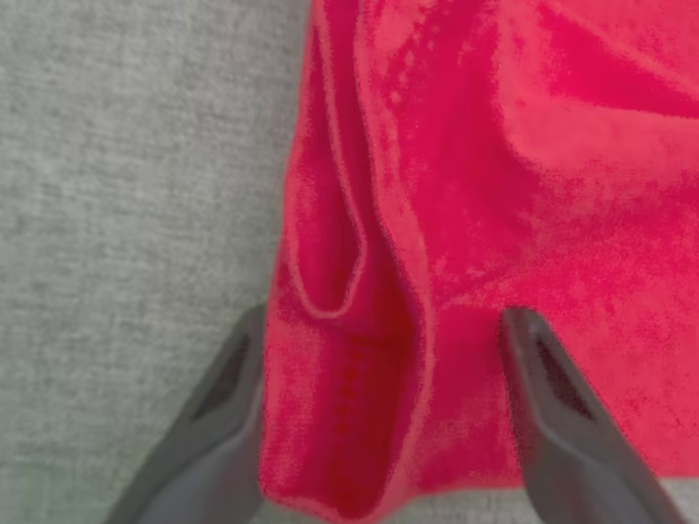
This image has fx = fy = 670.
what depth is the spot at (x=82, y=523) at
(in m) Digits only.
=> 0.096
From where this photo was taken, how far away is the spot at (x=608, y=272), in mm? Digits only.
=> 115
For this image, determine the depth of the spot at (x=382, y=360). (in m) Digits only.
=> 0.104
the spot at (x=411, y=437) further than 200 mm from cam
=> no
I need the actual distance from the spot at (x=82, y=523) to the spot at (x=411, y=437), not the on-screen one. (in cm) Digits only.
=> 4.8
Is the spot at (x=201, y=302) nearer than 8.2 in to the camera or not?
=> yes
